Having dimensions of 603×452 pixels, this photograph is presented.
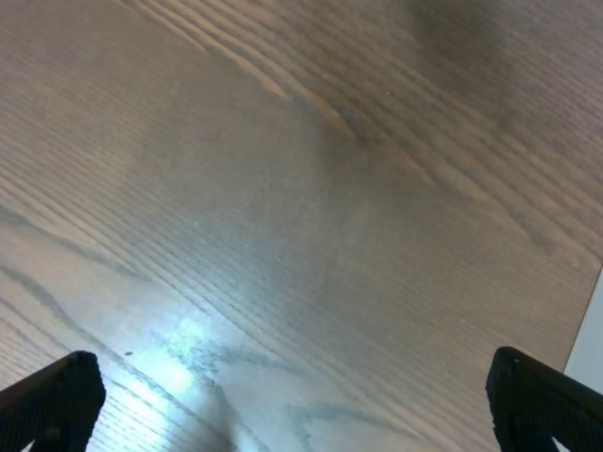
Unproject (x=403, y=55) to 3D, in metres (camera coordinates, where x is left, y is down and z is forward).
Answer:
(-0.081, -0.136, 0.328)

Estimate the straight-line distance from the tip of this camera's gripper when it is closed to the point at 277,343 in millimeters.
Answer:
236

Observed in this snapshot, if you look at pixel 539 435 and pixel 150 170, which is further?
pixel 150 170

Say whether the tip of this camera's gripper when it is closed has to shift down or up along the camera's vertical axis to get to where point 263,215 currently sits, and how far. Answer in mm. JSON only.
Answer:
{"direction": "up", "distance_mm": 42}

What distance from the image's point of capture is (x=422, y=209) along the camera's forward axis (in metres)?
0.329

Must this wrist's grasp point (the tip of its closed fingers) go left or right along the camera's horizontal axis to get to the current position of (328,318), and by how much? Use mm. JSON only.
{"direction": "right", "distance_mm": 26}

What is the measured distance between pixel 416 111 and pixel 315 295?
16.7cm

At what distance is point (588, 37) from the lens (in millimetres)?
333

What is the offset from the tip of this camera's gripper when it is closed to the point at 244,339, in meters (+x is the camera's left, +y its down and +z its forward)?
(0.041, 0.056, 0.227)

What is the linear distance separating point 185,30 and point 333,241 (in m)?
0.206

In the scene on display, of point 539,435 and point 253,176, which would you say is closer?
point 539,435

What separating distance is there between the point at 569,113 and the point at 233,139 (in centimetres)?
27.0

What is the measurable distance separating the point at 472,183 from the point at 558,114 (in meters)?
0.088

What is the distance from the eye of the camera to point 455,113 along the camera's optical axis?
329mm

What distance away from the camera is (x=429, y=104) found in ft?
1.078

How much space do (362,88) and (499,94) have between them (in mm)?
110

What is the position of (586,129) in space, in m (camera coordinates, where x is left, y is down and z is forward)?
(-0.227, -0.077, 0.333)

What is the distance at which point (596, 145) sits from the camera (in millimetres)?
334

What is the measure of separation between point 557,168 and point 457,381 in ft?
0.615

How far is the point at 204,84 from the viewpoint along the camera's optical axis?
322 millimetres

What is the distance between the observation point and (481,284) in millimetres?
331

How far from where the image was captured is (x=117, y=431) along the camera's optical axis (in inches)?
12.48

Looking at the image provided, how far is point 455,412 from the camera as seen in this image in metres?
0.330

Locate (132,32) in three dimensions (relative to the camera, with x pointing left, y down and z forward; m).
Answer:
(0.136, -0.156, 0.320)
